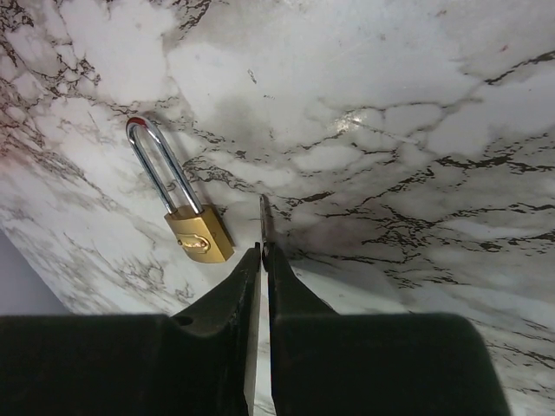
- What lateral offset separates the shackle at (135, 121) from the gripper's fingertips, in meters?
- 0.054 meters to the left
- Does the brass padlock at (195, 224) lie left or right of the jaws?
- Left
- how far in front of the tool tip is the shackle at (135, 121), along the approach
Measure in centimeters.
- 3.8 centimeters
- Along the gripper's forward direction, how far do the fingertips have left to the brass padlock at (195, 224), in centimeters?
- 1.4 centimeters
